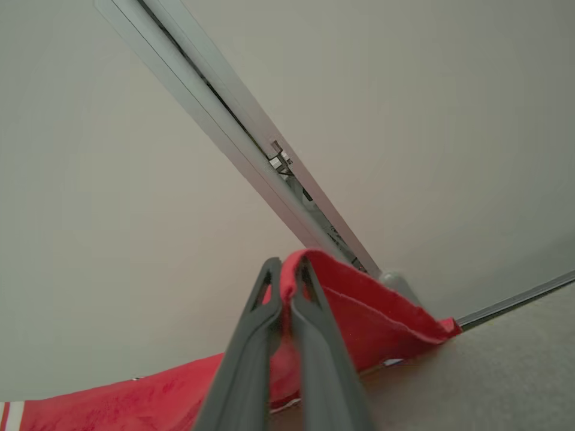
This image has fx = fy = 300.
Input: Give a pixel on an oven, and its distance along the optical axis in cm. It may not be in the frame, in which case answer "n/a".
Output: n/a
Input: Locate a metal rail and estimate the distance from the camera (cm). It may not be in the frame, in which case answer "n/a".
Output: (x=235, y=126), 33.0 centimetres
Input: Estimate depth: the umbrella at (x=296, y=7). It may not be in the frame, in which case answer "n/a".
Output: n/a
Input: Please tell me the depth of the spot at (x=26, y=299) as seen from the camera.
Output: About 47.6 centimetres.
